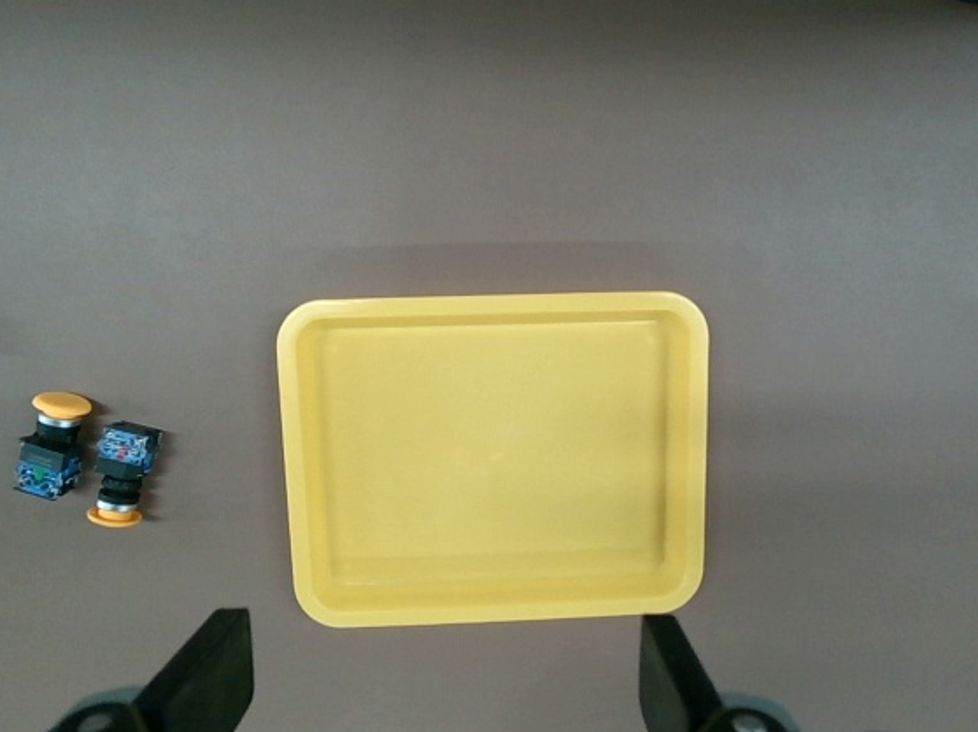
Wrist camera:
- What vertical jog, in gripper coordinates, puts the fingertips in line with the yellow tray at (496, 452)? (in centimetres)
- Shift 4.3 cm down.
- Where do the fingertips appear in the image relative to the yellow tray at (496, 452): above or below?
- The fingertips appear below the yellow tray at (496, 452) in the image.
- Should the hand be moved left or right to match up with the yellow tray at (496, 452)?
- Right, I think.
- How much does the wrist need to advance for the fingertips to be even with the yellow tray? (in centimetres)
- About 39.8 cm, forward only.
